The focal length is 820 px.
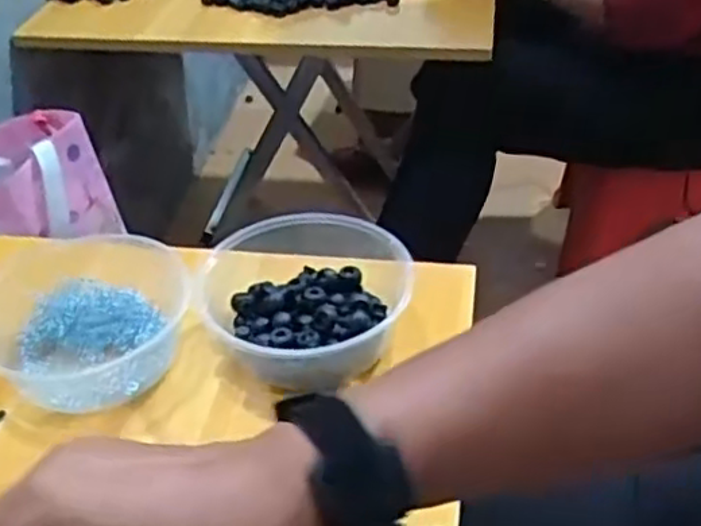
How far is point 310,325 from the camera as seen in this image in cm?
55.5

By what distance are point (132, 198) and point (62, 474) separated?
1214mm

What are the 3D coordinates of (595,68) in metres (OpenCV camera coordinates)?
(0.290, -0.230, 0.987)

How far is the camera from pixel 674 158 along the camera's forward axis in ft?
3.63

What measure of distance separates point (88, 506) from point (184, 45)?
2.672 ft

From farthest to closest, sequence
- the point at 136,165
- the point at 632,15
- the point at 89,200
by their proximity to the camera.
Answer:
the point at 136,165 → the point at 632,15 → the point at 89,200

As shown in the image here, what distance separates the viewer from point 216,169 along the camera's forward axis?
1.77 m

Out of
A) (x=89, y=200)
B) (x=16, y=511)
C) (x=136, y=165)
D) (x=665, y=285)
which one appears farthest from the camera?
(x=136, y=165)

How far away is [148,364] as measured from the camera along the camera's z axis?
542 mm

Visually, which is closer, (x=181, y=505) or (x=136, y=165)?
(x=181, y=505)

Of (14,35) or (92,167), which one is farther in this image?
(14,35)

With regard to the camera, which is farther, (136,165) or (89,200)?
(136,165)

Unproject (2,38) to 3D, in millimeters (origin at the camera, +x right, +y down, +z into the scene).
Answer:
(-431, -276, 1026)

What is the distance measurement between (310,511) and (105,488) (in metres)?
0.07

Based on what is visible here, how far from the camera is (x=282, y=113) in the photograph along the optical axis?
1254mm

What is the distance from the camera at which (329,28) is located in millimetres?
1053

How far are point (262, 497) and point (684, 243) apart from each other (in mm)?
190

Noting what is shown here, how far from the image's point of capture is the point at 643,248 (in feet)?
1.09

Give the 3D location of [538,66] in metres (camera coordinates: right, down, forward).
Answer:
(0.225, -0.233, 0.996)

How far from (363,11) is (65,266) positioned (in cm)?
62.5

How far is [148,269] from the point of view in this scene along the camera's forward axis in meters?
0.61

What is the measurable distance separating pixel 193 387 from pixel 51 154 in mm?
394

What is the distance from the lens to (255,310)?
574 mm
